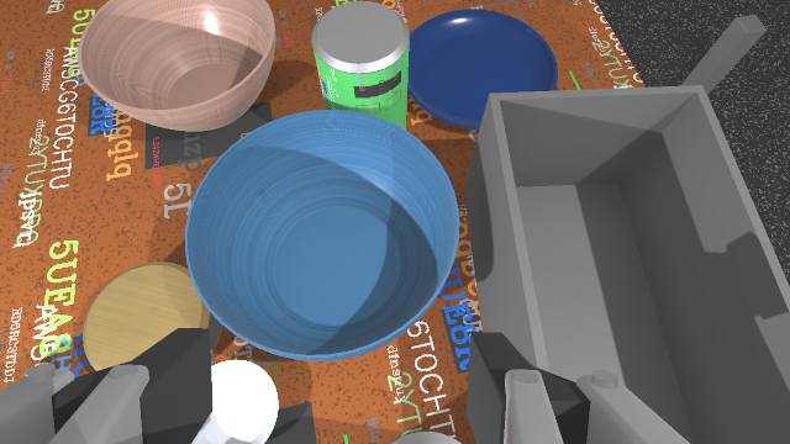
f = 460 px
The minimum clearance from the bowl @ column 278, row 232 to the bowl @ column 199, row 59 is 51 mm.
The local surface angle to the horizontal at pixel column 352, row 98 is 90°.
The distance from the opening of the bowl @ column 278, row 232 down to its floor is 81 mm.
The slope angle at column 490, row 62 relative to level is 0°.
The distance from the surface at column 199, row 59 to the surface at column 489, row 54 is 284 mm.
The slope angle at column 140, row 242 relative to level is 0°.
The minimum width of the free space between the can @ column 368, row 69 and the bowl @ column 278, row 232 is 5 mm.
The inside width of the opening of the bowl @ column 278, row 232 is 168 mm.
